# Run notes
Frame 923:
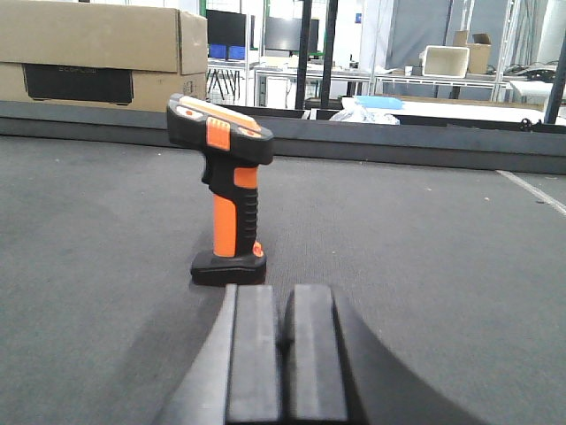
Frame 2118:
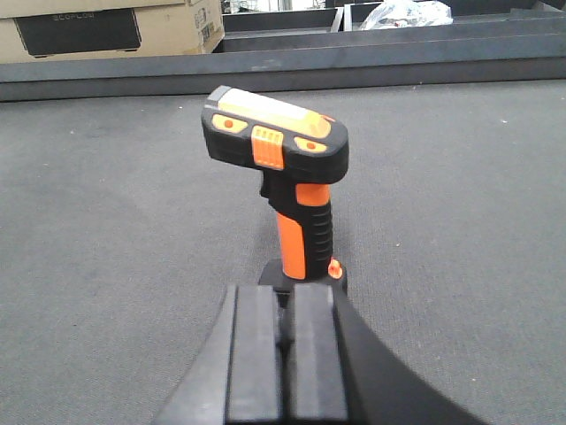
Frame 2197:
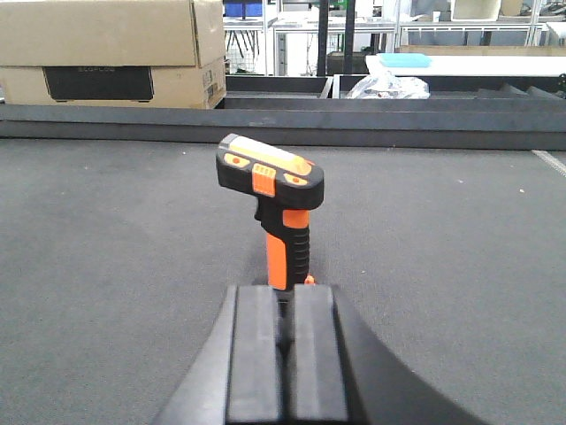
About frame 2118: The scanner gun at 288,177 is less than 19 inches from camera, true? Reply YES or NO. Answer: YES
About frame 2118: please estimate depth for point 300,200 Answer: 12.6 inches
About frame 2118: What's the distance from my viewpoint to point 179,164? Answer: 24.9 inches
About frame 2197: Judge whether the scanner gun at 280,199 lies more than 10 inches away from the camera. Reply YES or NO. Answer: YES
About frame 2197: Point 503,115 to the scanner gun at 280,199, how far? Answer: 26.5 inches
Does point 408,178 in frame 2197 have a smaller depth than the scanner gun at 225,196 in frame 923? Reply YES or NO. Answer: NO
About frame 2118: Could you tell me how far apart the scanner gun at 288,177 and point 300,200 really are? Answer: 1.0 inches
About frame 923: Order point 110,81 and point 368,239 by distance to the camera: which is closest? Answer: point 368,239
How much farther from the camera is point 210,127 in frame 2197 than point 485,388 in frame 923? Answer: 25.1 inches
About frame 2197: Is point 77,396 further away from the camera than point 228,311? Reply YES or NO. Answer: YES
